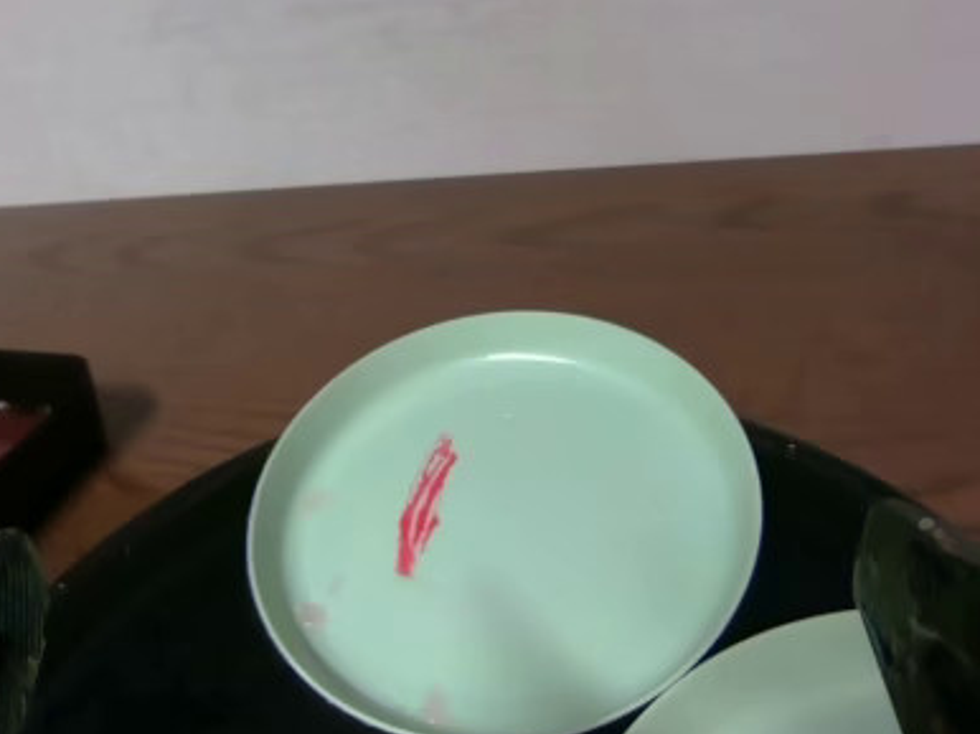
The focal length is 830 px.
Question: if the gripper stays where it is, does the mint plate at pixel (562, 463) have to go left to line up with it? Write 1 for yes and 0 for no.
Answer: 1

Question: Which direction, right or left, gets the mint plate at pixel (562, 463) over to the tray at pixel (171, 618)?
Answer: left

